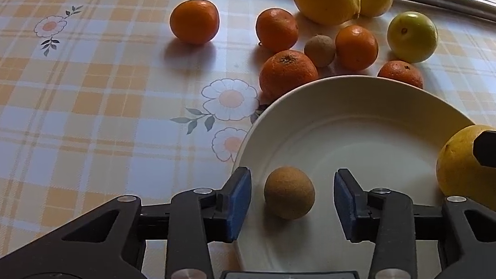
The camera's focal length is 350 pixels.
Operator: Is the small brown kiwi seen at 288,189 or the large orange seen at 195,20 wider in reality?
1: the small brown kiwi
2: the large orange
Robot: 2: the large orange
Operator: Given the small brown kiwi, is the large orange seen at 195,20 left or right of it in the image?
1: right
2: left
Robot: 2: left
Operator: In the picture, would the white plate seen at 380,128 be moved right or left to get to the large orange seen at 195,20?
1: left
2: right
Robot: 1: left
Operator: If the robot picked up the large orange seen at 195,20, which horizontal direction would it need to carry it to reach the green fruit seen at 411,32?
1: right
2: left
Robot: 1: right
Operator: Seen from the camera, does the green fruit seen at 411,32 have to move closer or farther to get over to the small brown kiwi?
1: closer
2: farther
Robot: 1: closer
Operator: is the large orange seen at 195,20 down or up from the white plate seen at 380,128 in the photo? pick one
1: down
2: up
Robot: 2: up
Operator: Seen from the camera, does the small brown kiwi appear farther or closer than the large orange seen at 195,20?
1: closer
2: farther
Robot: 1: closer
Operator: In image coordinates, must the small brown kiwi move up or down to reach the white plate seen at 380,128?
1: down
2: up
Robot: 2: up
